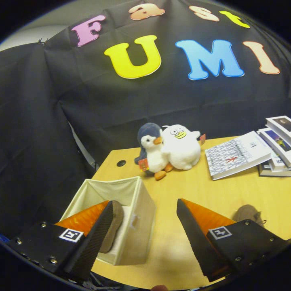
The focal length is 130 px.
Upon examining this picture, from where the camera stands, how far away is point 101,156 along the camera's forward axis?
1064 mm

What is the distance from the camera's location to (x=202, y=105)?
0.677 meters

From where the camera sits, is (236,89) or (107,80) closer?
(236,89)

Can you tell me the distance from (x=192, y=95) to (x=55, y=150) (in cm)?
95.3

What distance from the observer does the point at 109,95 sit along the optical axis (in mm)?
751

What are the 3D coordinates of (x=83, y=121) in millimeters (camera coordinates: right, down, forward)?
(-455, -203, 888)

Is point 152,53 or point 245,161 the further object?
point 152,53

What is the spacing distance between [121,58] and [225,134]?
82.1 cm

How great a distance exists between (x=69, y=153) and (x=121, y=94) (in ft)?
1.971

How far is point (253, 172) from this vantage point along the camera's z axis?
1.177 feet

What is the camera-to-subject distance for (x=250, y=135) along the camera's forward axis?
43.2cm

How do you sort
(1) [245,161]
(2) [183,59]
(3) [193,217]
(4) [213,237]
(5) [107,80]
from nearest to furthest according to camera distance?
(4) [213,237]
(3) [193,217]
(1) [245,161]
(2) [183,59]
(5) [107,80]

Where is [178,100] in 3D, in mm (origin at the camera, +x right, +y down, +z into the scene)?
(186, -291, 697)

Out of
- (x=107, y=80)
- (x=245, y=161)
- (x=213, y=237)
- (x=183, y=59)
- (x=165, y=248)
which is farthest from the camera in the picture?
(x=107, y=80)

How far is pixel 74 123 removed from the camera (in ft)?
2.964

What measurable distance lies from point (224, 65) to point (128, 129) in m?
0.772

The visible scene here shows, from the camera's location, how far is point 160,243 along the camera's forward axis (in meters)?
0.275

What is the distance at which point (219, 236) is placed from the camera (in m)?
0.056

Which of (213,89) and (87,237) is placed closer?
(87,237)

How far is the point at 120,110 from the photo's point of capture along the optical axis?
0.797 metres

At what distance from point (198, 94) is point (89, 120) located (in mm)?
741

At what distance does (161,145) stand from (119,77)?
544 mm

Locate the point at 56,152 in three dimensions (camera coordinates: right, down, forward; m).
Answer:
(-0.614, 0.050, 0.771)
